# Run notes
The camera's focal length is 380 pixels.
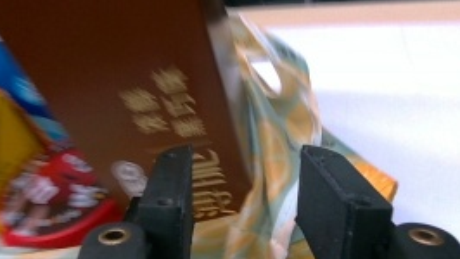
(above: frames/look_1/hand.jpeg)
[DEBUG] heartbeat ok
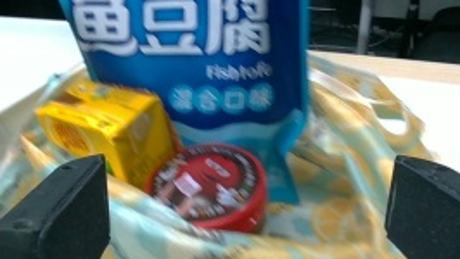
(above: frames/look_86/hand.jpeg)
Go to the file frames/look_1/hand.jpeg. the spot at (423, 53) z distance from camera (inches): 13
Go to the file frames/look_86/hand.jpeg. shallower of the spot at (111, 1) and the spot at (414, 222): spot at (414, 222)
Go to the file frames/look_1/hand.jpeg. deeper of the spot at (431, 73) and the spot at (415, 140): spot at (431, 73)
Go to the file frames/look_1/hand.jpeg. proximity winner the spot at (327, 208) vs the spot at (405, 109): spot at (327, 208)
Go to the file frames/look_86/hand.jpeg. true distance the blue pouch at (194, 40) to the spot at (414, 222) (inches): 6
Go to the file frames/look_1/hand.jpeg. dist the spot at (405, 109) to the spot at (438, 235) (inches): 9
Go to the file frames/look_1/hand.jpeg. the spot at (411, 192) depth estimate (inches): 9
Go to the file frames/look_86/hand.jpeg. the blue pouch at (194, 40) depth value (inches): 8
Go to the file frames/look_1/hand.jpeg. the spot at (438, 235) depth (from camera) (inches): 3
